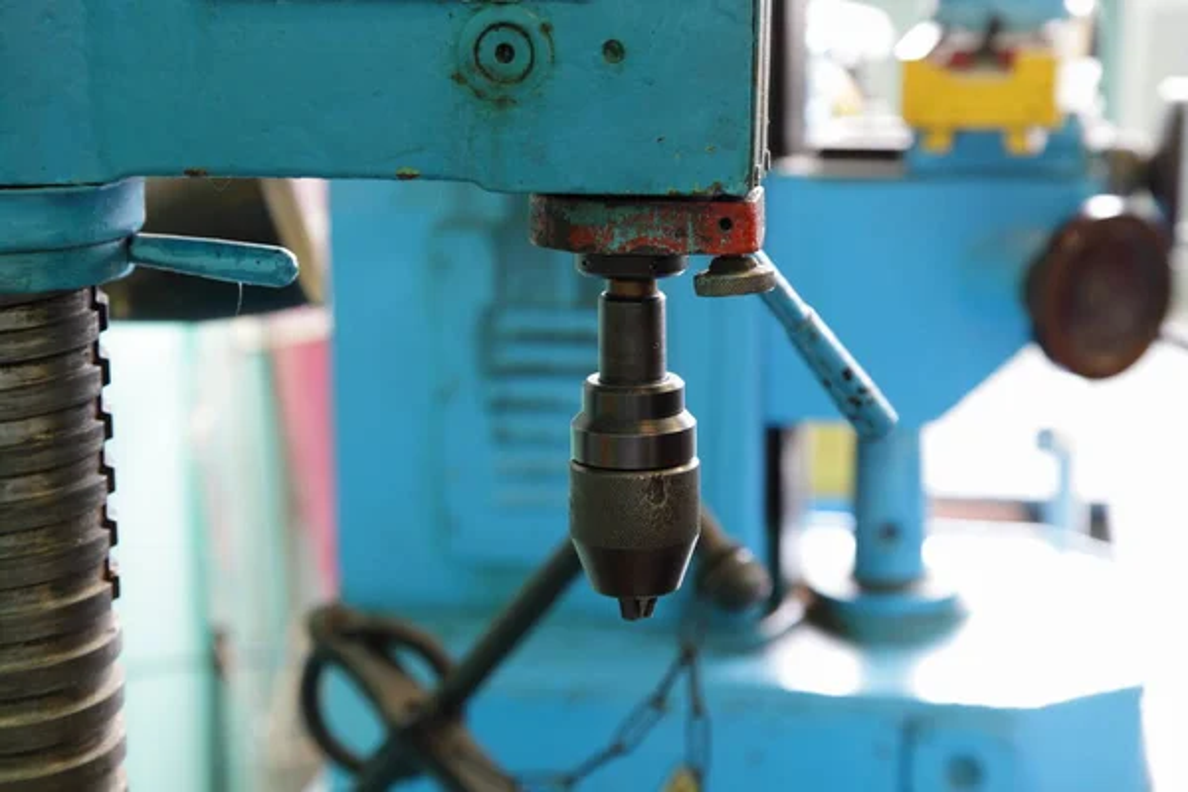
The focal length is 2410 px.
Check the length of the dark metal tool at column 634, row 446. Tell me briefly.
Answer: 6.5 inches end to end.
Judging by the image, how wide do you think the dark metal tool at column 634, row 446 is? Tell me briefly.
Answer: That'd be about 2.1 inches.
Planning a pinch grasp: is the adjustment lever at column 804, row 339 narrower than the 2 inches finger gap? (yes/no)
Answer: yes
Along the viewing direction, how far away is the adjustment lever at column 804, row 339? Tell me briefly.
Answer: About 46.4 inches from the camera.
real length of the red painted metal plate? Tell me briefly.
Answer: Around 4.1 inches, longest side.
